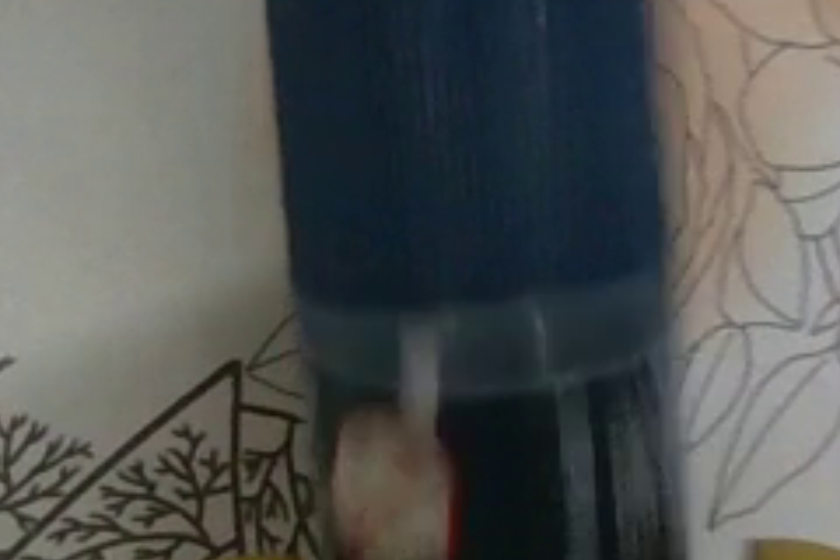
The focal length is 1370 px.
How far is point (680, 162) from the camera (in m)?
0.113
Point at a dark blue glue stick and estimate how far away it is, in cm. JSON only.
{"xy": [463, 64], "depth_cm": 7.6}
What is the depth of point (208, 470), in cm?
11.0
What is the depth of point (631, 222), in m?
0.081
